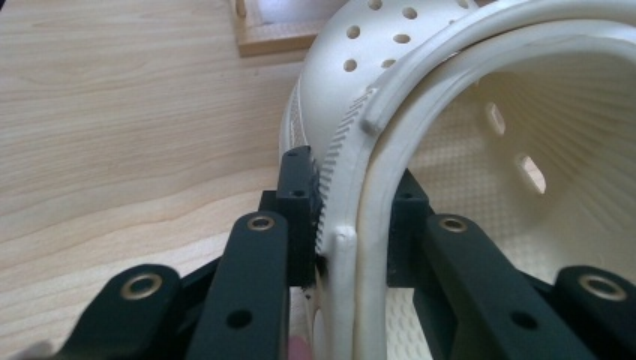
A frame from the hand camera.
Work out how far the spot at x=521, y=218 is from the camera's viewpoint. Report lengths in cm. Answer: 15.5cm.
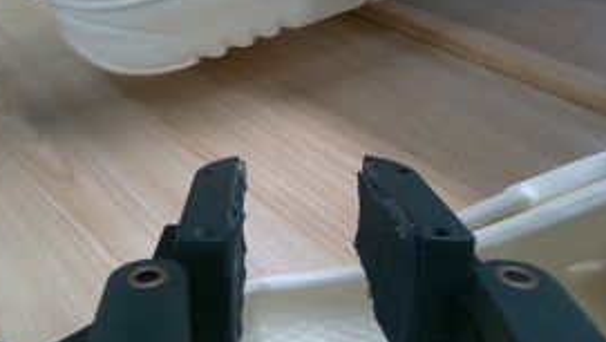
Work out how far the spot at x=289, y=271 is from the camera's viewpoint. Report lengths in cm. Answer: 20.4cm.
